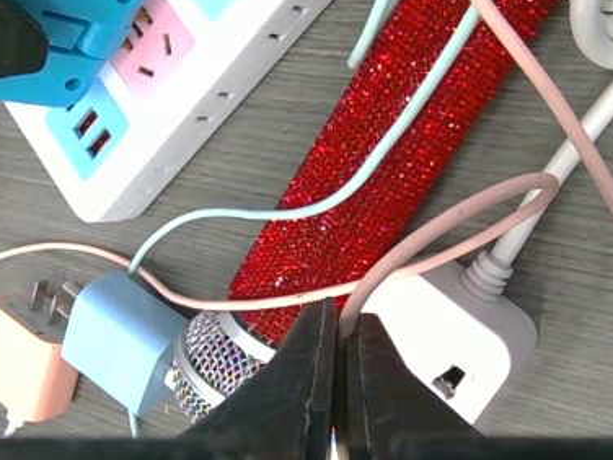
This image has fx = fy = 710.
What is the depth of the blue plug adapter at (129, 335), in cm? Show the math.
Real size ≈ 4.2 cm
Edge pixels: (93, 381), (158, 299)
Size in the image = √((158 − 93)² + (381 − 299)²) = 105 px
Depth = focal length × real size / size in the image = 710 × 4.2 / 105 = 28.4 cm
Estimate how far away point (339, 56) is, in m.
0.25
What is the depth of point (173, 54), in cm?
24.7
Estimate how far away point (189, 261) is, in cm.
29.3
